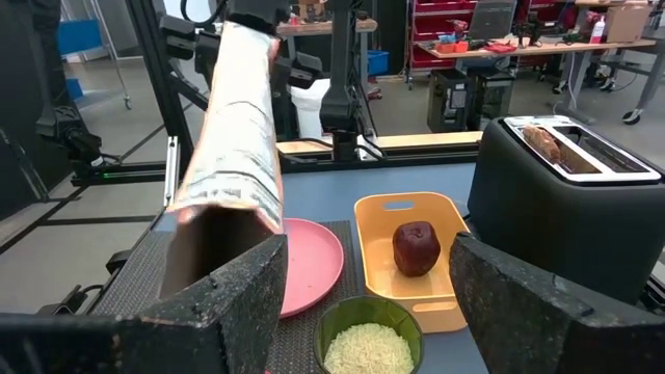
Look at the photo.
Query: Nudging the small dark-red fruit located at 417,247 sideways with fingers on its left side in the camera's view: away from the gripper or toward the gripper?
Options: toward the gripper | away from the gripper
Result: away from the gripper
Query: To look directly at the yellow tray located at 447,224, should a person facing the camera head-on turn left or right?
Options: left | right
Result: left
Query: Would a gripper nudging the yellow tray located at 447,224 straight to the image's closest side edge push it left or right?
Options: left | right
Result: right
